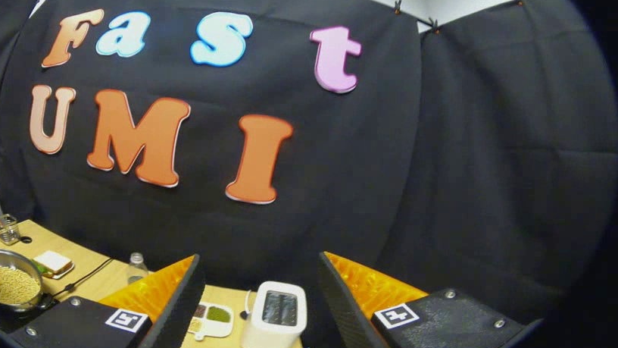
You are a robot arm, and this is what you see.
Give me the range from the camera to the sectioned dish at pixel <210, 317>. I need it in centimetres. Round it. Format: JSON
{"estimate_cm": 56}
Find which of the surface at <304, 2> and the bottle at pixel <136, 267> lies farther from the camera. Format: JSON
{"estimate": "surface at <304, 2>"}
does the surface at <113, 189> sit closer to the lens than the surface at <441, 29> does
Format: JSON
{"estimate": true}
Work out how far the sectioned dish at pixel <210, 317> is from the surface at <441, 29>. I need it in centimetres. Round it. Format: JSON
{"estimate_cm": 141}
